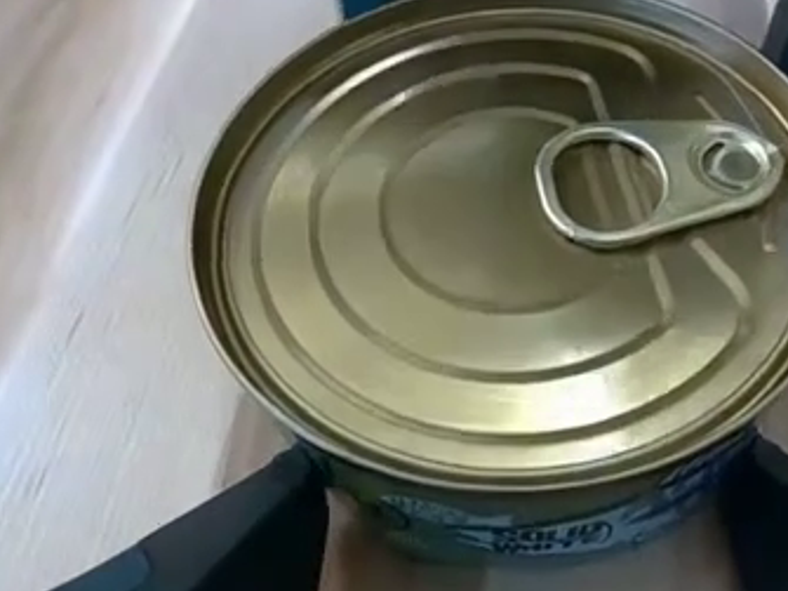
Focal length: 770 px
Straight-line range from the fingertips to the green-label tuna tin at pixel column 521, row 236: 39 mm.
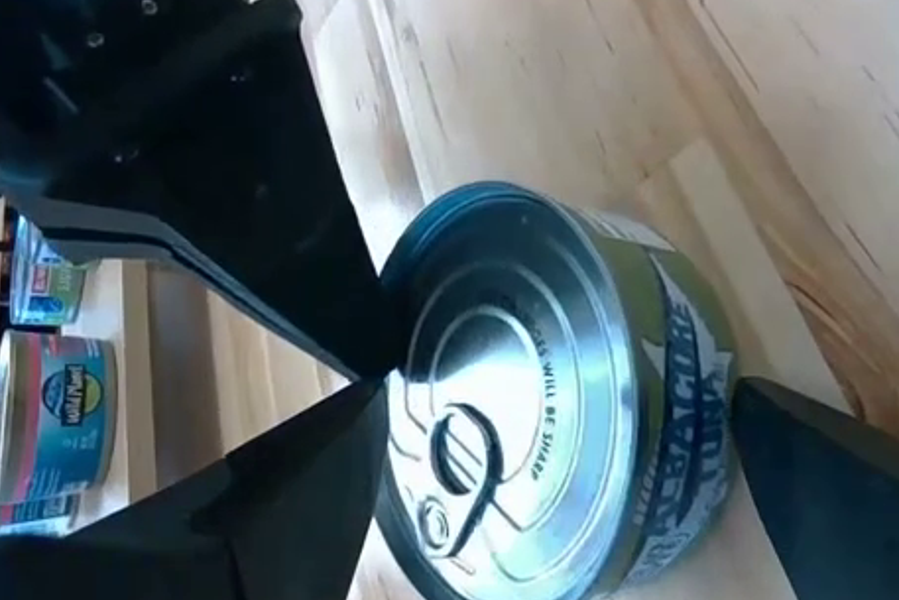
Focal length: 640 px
Straight-line range from the fingertips to the green-labelled albacore tuna tin at pixel column 534, row 418: 6 mm.
